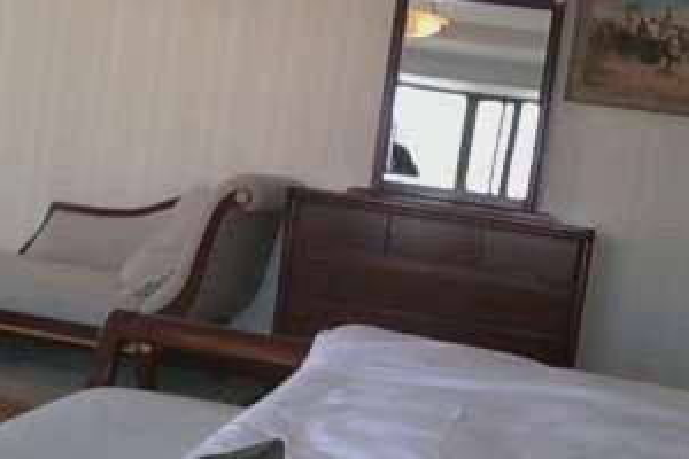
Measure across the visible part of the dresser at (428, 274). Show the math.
Actual span ≈ 113.3 cm
Opposite edges: (284, 258), (585, 292)
Span in pixels = √((585 - 284)² + (292 - 258)²) = 303 px
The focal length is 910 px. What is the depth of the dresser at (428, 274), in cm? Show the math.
Depth = focal length × actual span / span in pixels = 910 × 113.3 / 303 = 340.3 cm
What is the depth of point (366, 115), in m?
3.857
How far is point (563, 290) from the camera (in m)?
3.316
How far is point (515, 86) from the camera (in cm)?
374.4
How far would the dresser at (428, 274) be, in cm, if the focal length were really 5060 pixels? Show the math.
Depth = focal length × actual span / span in pixels = 5060 × 113.3 / 303 = 1892.1 cm
